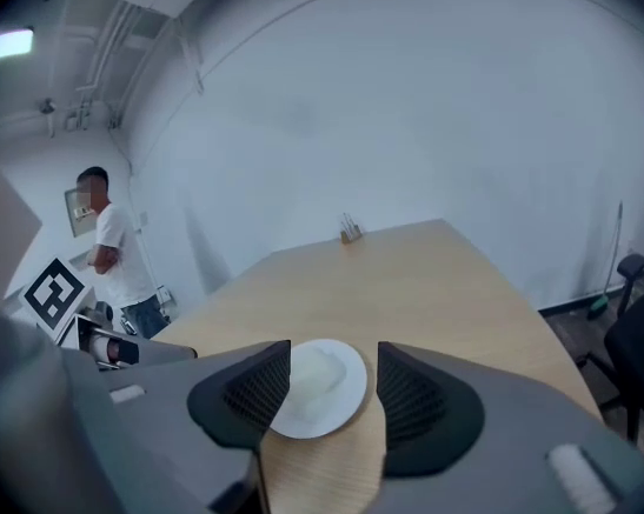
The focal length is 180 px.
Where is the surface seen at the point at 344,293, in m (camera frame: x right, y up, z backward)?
(0.051, -0.085, -0.404)

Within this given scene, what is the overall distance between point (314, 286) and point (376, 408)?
1.159ft

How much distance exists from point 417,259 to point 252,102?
1.126 meters

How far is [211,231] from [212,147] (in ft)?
1.997

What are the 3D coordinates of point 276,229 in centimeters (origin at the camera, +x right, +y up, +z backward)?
(-26.9, 15.8, -102.8)

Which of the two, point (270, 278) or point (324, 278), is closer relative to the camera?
point (324, 278)

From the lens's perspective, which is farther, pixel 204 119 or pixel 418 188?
pixel 204 119

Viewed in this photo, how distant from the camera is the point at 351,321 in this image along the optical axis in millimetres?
308

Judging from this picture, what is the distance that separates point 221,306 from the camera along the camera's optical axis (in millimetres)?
561

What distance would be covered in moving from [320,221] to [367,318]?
670mm

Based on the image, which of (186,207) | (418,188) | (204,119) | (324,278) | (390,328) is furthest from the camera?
(186,207)

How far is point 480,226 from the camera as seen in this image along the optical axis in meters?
0.618

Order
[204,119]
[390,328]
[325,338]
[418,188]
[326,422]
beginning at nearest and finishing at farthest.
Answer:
[326,422] < [390,328] < [325,338] < [418,188] < [204,119]

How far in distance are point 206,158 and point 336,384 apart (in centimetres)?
144.2

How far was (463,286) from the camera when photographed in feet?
0.899

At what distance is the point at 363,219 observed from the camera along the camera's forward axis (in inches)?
31.96

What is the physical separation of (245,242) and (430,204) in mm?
1114

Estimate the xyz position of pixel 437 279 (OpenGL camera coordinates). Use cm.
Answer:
(23.9, -4.7, -32.5)

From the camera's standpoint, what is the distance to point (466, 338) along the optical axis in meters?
0.184

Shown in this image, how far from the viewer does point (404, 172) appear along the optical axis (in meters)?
0.670

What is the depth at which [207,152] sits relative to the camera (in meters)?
1.018

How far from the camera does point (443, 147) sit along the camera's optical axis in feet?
1.870

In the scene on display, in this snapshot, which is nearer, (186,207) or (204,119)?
(204,119)
